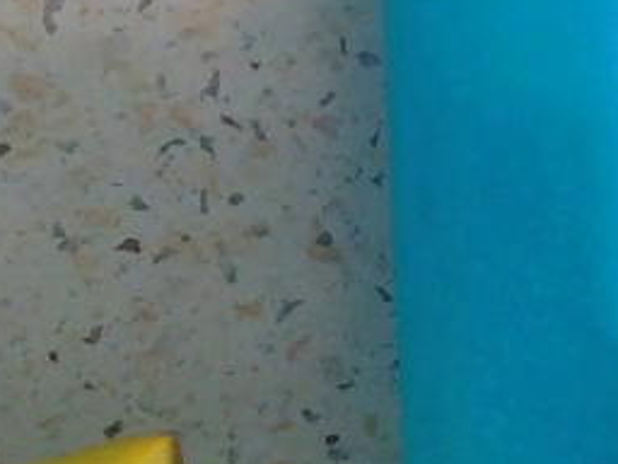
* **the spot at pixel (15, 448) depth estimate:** 5 inches
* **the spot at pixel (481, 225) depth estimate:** 4 inches
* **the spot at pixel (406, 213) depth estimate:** 4 inches
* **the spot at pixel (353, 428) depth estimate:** 5 inches
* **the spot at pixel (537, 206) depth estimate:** 4 inches
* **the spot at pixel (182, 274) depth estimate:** 5 inches
